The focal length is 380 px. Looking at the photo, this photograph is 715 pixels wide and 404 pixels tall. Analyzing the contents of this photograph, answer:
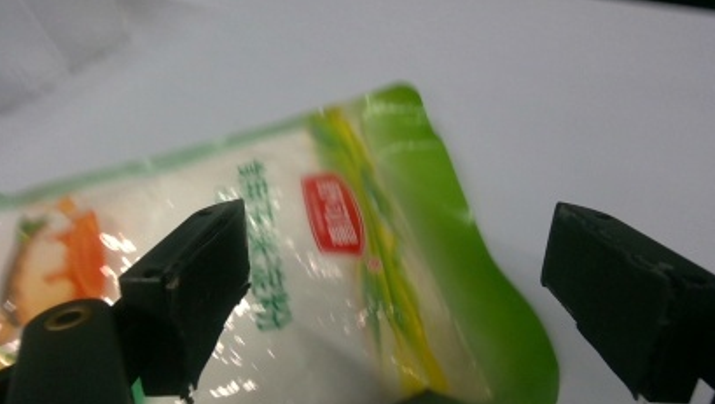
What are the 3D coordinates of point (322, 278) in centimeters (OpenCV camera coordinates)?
(-1.1, 2.5, 12.3)

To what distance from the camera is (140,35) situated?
0.290 metres

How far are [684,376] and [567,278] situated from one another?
26 millimetres

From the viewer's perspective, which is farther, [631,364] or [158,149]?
[158,149]

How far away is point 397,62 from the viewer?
0.250 meters

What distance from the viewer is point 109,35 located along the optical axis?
27.3cm

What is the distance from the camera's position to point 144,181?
0.158 m

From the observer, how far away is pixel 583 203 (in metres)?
0.176

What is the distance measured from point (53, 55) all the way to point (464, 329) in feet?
0.980

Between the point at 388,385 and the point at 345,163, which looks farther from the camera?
the point at 345,163

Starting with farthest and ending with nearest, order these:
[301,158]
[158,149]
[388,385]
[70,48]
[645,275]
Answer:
1. [70,48]
2. [158,149]
3. [301,158]
4. [388,385]
5. [645,275]

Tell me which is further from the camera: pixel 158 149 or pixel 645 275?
pixel 158 149

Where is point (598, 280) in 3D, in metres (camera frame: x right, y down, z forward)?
(0.048, 0.016, 0.076)

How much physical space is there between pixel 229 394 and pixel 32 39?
25.8 centimetres

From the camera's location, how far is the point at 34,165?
213 mm

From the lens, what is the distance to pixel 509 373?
0.128m

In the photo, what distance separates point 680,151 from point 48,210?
0.966ft

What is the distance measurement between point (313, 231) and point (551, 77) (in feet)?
0.614

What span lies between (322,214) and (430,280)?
46 millimetres

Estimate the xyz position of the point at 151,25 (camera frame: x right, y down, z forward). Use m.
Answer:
(-0.163, -0.140, 0.299)

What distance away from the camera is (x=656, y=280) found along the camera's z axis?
2.46 inches

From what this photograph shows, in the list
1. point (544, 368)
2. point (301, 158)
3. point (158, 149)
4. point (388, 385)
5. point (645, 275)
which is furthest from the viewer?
point (158, 149)

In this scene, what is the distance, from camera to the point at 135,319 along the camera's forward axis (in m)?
0.063
